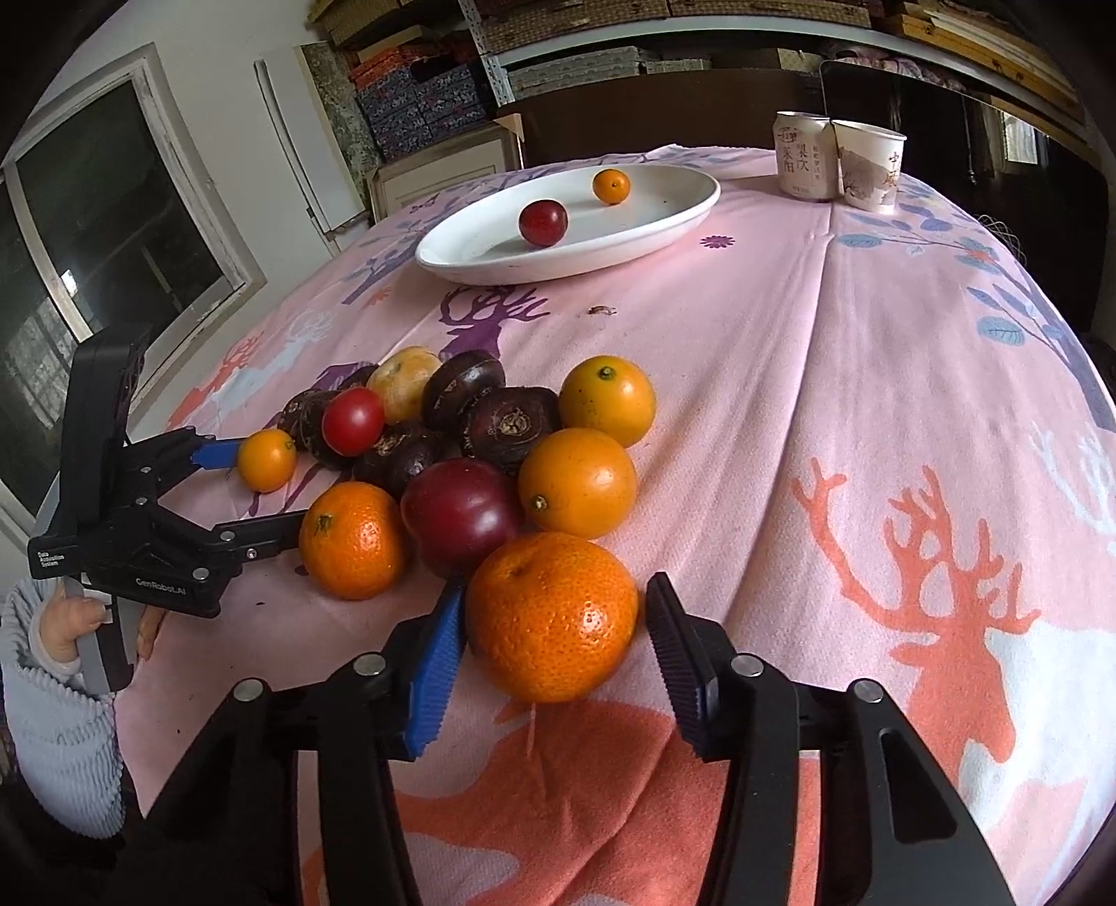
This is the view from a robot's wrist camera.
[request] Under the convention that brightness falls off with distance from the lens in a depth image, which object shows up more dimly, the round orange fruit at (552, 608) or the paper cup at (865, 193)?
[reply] the paper cup
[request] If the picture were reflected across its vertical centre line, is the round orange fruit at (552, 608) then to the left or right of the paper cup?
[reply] right
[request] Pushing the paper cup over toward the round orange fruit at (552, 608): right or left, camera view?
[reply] left
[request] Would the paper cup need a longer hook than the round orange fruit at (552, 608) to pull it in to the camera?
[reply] yes
